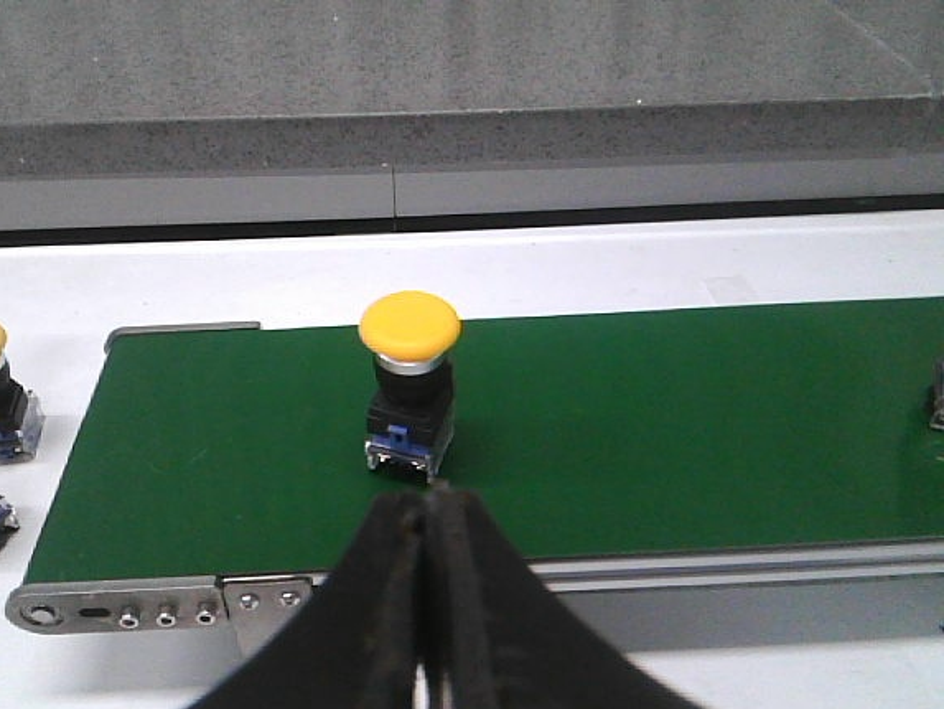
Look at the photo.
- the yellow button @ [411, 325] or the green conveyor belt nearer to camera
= yellow button
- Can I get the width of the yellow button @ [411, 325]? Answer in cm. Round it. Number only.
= 4
